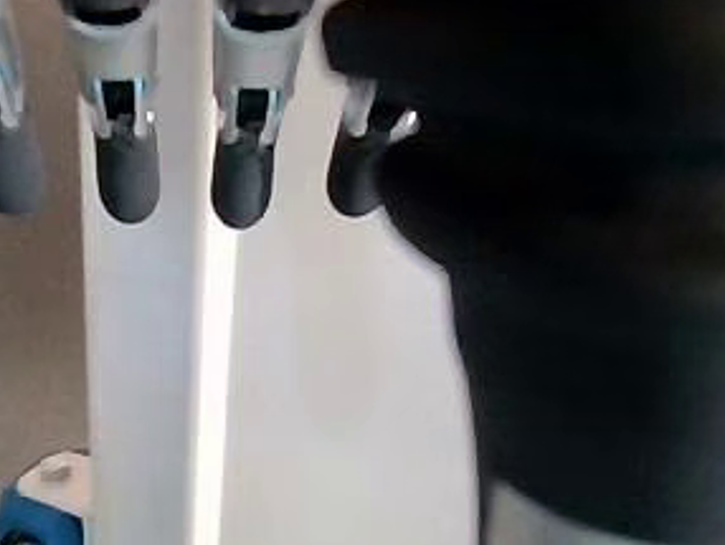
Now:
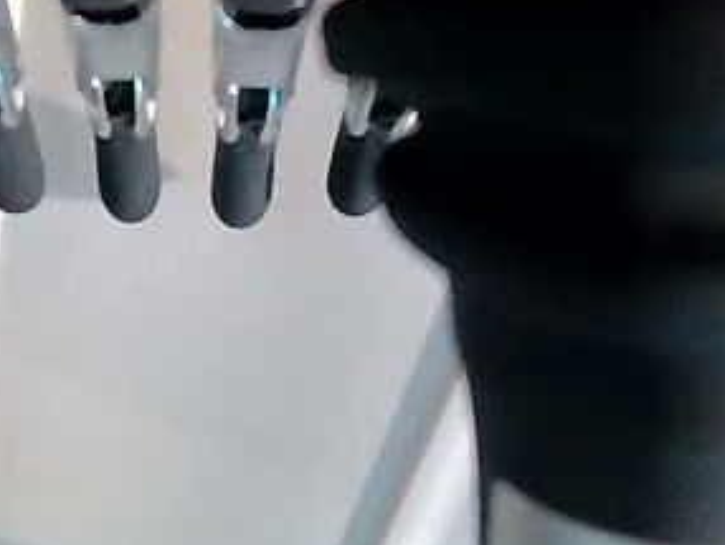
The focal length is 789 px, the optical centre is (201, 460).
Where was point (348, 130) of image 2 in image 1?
on the gripper
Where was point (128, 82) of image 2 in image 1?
on the gripper
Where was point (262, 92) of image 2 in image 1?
on the gripper
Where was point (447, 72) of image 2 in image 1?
on the gripper
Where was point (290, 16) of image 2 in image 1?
on the gripper
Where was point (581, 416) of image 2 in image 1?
on the gripper
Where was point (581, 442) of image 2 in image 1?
on the gripper
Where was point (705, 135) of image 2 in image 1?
on the gripper
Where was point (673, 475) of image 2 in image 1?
on the gripper
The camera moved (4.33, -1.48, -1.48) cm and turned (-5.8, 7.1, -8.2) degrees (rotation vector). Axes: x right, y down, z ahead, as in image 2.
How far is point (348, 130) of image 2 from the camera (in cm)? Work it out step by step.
Same point in image 1: it moves with the camera, so can't triangulate
Depth by eye ≈ 15.1 cm
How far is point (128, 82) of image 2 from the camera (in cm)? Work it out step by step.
Same point in image 1: it moves with the camera, so can't triangulate
Depth by eye ≈ 15.1 cm
